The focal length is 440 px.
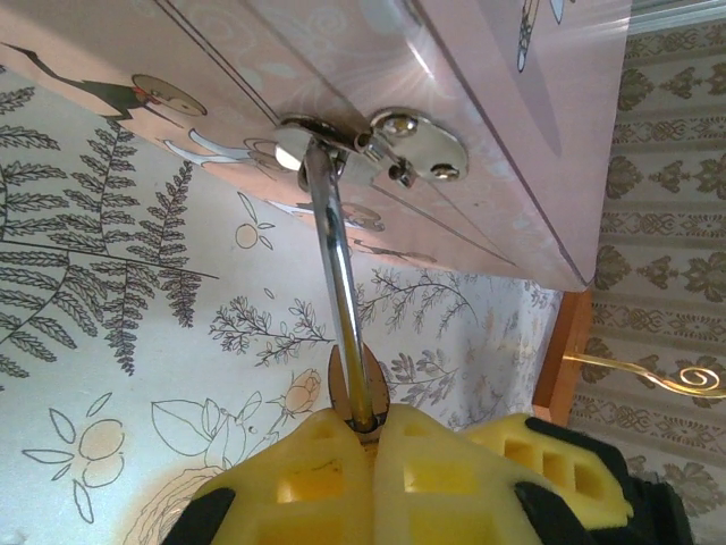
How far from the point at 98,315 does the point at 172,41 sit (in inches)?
2.82

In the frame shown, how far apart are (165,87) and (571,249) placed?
0.10m

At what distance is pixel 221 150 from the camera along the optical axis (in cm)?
10.1

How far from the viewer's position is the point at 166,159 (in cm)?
11.4

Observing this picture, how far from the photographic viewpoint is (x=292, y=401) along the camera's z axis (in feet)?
0.54

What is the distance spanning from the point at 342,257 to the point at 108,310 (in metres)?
0.06

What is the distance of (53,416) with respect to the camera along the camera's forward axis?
0.10m

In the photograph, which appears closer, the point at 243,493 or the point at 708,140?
the point at 243,493

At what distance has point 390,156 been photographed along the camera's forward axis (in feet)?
0.24

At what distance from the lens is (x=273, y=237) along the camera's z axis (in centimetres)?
14.8

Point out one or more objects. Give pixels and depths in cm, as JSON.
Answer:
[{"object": "shiny hasp", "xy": [386, 141], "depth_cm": 7.0}]

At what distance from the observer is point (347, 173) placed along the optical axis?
0.295 feet

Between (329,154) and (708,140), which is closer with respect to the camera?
(329,154)

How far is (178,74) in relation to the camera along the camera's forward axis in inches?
2.72

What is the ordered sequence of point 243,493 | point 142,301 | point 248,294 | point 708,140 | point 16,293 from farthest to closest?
point 708,140 → point 248,294 → point 142,301 → point 16,293 → point 243,493

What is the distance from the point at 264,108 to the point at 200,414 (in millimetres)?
97

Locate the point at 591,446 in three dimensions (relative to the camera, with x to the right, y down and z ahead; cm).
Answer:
(7.6, 5.8, 14.7)

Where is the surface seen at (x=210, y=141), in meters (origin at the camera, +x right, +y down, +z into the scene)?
(-0.034, -0.029, 0.097)
